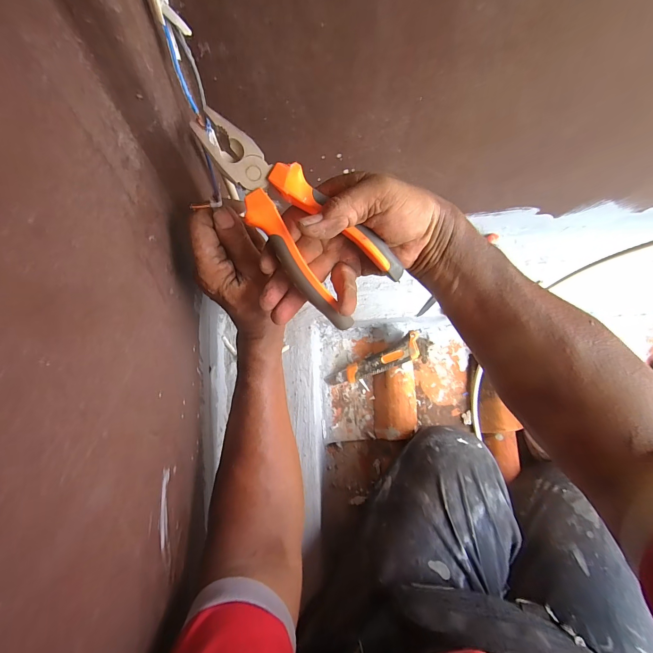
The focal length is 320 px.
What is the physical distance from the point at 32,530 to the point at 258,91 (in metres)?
0.327

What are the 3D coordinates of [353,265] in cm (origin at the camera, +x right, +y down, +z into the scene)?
(2.4, -5.5, 29.1)

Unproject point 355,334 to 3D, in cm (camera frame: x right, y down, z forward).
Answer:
(5.2, 1.4, 57.0)

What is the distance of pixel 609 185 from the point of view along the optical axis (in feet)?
1.395

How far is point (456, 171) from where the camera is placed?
0.376 metres

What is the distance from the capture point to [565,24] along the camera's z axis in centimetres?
24.4

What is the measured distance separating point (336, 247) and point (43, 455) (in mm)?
234

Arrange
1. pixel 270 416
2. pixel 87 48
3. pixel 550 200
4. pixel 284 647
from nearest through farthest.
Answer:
pixel 87 48 < pixel 284 647 < pixel 270 416 < pixel 550 200

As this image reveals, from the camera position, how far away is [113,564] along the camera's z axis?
0.201m

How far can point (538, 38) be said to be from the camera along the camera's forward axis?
0.252 metres

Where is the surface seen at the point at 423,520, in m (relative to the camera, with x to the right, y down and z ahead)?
(0.120, 0.239, 0.397)

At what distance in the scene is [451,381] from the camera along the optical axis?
57.7 cm

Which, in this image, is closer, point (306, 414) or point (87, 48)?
point (87, 48)

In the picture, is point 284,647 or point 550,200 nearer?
point 284,647

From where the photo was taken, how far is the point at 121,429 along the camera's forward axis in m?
0.216

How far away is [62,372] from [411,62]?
0.326 m

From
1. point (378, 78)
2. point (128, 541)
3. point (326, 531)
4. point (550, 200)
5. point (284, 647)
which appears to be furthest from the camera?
point (326, 531)

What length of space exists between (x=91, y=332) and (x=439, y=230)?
25.8 cm

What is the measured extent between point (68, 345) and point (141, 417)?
0.308 feet

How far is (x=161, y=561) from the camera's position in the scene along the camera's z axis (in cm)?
26.2

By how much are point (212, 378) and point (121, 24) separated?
336mm

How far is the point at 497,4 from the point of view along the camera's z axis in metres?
0.226

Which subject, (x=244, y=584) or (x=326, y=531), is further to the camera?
(x=326, y=531)
